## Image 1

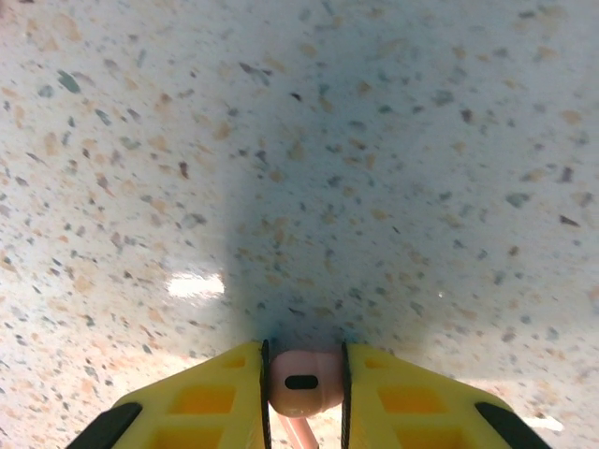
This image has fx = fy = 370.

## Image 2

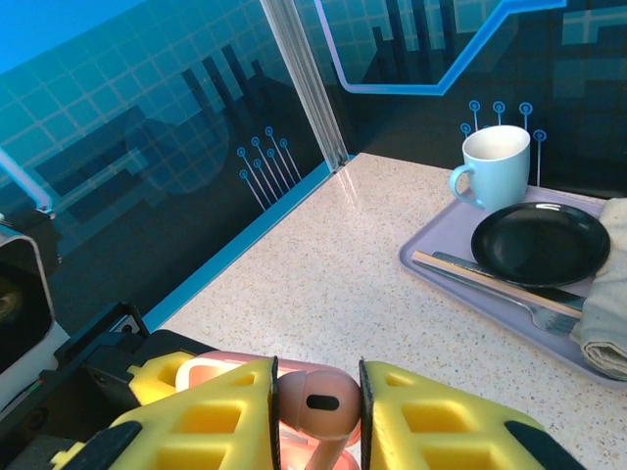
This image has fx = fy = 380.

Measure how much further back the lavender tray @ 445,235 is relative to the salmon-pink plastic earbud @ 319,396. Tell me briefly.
Something like 480 mm.

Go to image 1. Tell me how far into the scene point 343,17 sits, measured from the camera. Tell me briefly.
About 67 mm.

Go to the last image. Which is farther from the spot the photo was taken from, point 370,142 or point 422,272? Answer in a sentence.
It would be point 370,142.

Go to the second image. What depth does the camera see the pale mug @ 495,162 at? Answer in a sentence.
The pale mug @ 495,162 sits about 485 mm away.

